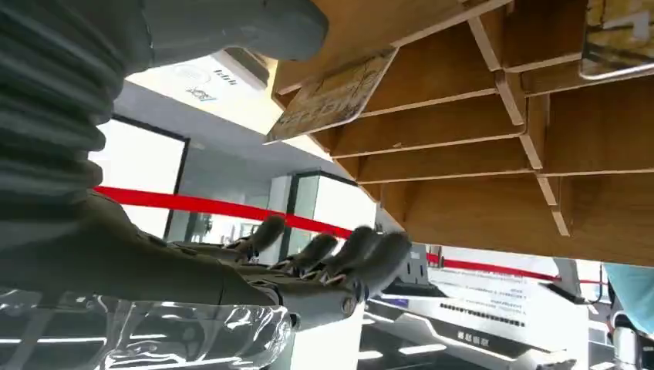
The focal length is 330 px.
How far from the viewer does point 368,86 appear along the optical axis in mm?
114

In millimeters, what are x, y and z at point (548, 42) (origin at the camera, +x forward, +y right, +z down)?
(106, 71, -47)

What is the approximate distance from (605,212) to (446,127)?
0.093 meters

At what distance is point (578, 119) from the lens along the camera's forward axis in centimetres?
13.7

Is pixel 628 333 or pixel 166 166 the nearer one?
pixel 628 333

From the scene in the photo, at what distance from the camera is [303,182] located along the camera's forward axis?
3.715 meters

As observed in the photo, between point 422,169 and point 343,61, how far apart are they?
75 millimetres

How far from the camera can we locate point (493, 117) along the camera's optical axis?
13.7 cm

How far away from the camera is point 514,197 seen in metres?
0.194

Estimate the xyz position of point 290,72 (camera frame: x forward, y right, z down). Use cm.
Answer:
(16.7, -1.9, -5.7)

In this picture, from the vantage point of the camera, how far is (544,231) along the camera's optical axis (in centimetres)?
17.9

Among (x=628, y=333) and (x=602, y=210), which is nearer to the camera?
(x=602, y=210)

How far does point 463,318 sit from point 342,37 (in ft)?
21.579

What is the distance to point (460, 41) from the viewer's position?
137 mm

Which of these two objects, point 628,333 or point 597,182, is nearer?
point 597,182

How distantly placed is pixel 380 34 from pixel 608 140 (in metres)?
0.097

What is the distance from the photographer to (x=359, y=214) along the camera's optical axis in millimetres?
3830

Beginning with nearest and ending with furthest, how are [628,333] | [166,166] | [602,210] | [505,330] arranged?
[602,210]
[628,333]
[166,166]
[505,330]

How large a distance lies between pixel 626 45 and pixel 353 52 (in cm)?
8.9

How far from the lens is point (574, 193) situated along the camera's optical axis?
173mm

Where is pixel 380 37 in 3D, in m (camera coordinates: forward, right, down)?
(0.125, 0.020, -0.056)

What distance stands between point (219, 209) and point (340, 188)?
8.655 feet

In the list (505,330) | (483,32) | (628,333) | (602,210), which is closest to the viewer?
(483,32)
